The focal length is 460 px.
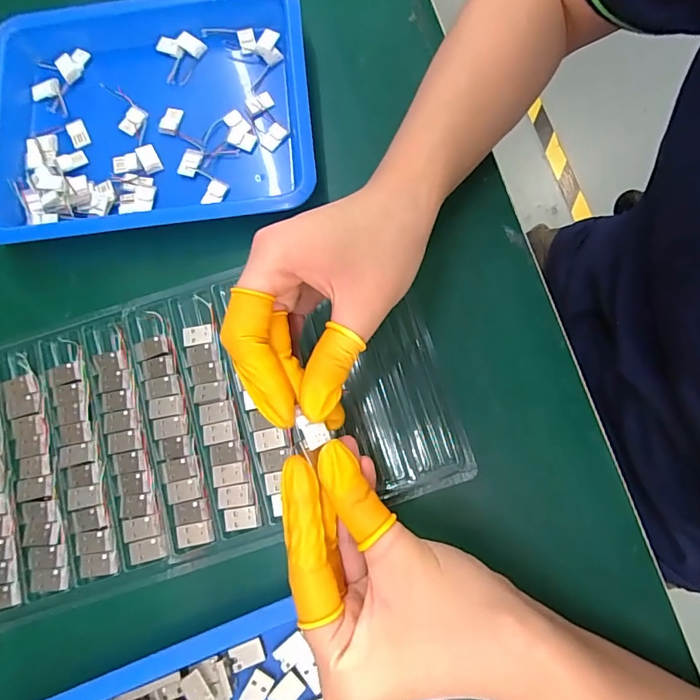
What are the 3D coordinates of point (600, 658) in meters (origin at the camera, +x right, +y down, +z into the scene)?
(0.102, 0.124, 0.193)

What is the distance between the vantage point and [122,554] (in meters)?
0.269

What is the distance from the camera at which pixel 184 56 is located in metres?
0.325

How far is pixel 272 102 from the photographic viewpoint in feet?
1.035

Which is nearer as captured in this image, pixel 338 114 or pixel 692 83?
pixel 692 83

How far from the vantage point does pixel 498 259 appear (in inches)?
11.47

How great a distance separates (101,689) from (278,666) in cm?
8.7

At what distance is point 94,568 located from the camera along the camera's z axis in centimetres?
26.9

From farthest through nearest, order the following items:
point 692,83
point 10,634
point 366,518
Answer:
1. point 10,634
2. point 692,83
3. point 366,518

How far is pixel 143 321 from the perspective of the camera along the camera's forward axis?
0.958 feet

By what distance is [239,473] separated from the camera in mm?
271

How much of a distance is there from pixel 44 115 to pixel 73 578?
307mm

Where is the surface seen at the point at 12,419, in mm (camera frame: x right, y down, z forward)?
(-204, 42, 286)

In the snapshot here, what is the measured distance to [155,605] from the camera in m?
0.269

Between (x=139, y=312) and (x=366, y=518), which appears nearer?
(x=366, y=518)

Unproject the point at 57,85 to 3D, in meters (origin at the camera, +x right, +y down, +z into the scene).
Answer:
(-0.210, -0.191, 0.325)

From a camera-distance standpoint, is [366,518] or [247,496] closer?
[366,518]

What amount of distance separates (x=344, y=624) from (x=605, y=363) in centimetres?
28.8

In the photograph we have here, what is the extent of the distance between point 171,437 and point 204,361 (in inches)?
1.88

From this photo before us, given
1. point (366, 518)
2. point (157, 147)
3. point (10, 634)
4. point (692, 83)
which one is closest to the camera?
point (366, 518)

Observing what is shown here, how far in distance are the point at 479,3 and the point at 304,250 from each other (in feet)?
0.713

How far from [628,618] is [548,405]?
11.7 cm

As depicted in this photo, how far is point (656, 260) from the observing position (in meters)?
0.310
